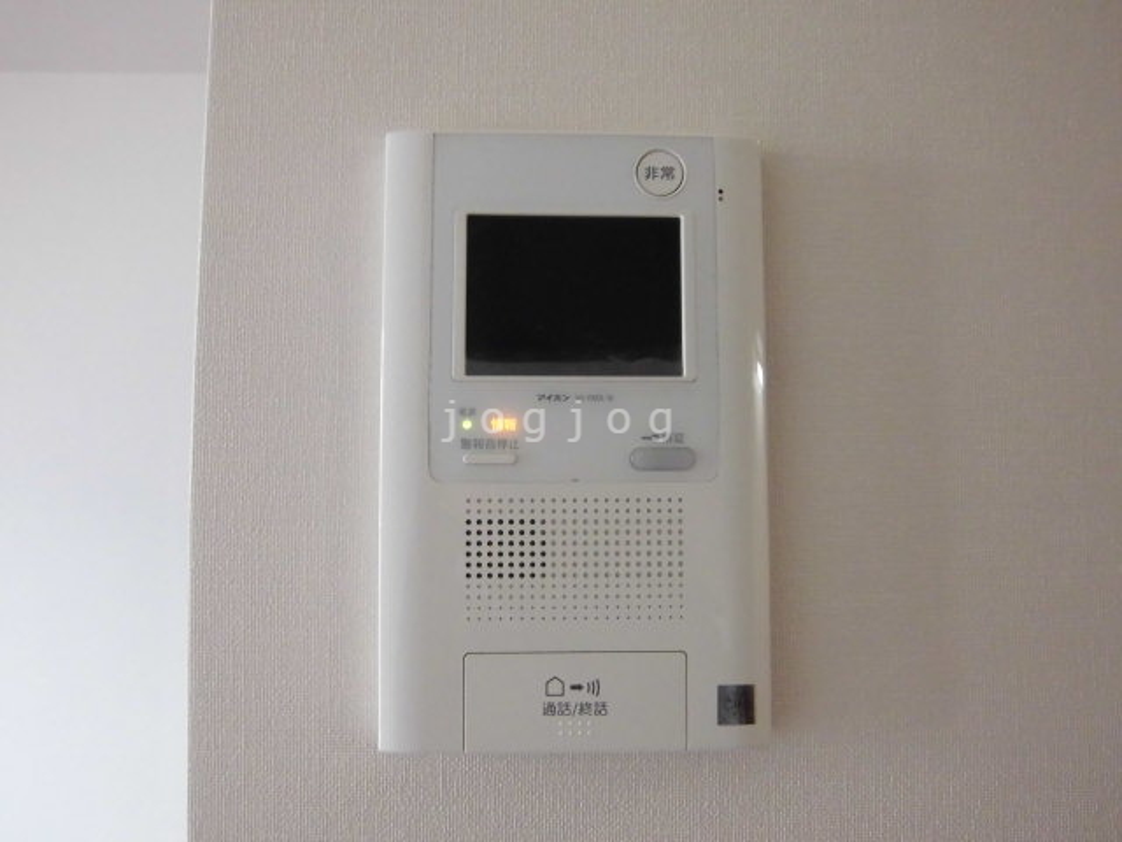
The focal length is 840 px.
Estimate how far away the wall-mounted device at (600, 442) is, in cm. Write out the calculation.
Endpoints: (577, 134), (573, 753)
Physical span ≈ 22.8 cm
Span in pixels = √((577 − 573)² + (753 − 134)²) = 619 px
Distance = focal length × physical span / span in pixels = 840 × 22.8 / 619 = 30.9 cm
